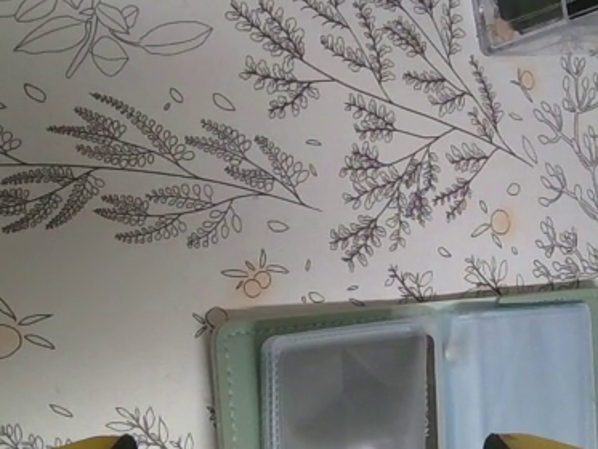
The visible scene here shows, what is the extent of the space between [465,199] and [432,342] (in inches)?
2.03

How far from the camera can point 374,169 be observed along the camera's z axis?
19.3 centimetres

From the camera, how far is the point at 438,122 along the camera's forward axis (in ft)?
0.680

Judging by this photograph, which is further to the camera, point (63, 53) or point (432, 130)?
point (432, 130)

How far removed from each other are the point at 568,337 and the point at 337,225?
0.098 metres

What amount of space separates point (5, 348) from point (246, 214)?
68 mm

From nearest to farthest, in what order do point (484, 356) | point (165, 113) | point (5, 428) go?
1. point (5, 428)
2. point (165, 113)
3. point (484, 356)

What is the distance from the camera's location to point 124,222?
156mm

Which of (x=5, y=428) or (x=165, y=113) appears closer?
(x=5, y=428)

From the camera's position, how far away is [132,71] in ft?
0.522

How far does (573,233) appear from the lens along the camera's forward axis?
0.774 feet

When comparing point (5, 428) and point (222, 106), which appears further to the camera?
point (222, 106)

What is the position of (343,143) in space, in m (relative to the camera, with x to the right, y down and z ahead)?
(0.013, -0.024, 0.188)

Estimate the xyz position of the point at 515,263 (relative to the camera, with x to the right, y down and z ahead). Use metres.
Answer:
(0.076, 0.014, 0.220)

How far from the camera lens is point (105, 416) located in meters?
0.150

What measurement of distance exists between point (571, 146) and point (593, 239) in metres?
0.037

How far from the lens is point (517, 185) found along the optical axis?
223 mm

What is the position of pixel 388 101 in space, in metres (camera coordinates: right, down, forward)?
(0.028, -0.039, 0.198)

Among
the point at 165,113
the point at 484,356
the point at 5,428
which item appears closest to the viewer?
the point at 5,428

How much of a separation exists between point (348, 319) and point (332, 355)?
0.047 feet

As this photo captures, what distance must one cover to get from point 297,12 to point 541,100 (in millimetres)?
103

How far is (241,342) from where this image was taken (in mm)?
162

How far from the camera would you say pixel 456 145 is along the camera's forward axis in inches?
8.29
